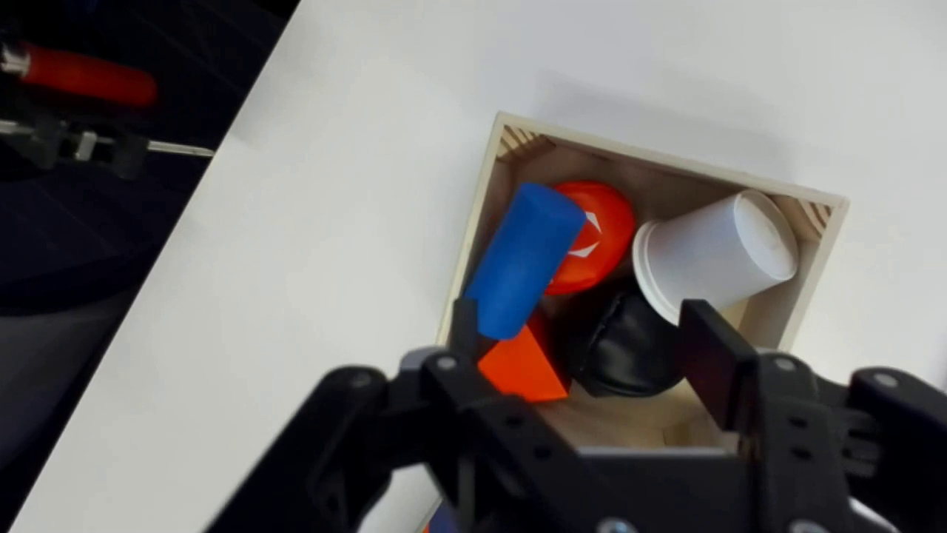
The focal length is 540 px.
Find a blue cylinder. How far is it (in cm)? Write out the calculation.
Position in the image: (544, 220)
Opposite edges: (481, 334), (558, 192)
Size in the image = sqrt((558 - 481)^2 + (334 - 192)^2) = 162 px
Real size ≈ 6.4 cm
Depth = focal length * real size / size in the image = 540 * 6.4 / 162 = 21.3 cm
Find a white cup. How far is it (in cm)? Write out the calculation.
Position in the image: (715, 254)
Opposite edges: (699, 209), (730, 304)
Size in the image = sqrt((730 - 699)^2 + (304 - 209)^2) = 100 px
Real size ≈ 3.9 cm
Depth = focal length * real size / size in the image = 540 * 3.9 / 100 = 21.1 cm
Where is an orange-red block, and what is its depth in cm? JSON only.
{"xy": [514, 365], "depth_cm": 24.9}
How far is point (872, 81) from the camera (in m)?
0.237
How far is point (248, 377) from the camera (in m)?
0.339
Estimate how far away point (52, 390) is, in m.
0.687
